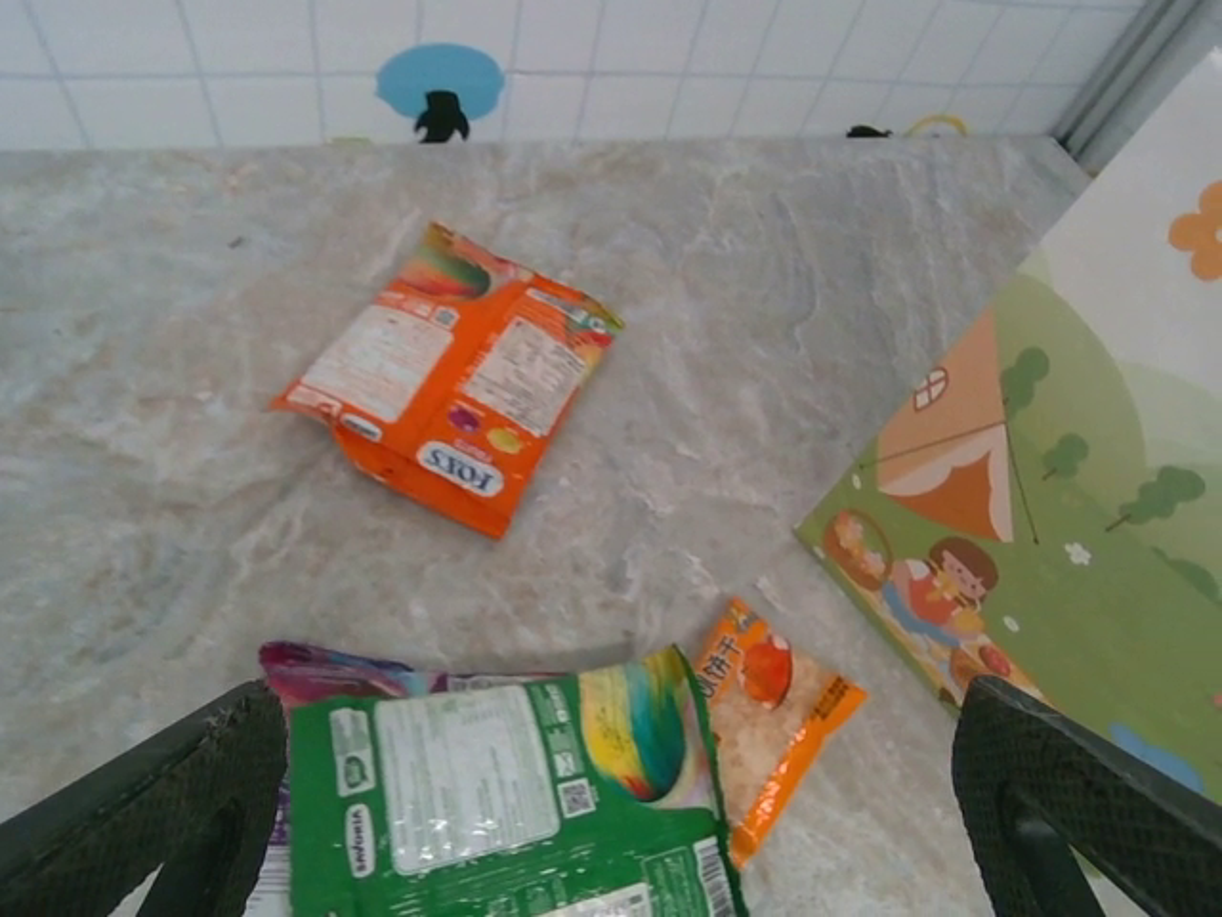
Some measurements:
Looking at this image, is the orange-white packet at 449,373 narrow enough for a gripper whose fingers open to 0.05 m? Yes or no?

no

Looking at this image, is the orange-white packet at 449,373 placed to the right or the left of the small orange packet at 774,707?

left

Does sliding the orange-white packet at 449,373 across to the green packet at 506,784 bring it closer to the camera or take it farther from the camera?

closer

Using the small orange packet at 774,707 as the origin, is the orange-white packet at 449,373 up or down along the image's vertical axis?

up

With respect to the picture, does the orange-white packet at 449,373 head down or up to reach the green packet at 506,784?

down

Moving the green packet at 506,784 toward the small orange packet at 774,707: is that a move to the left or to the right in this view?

right

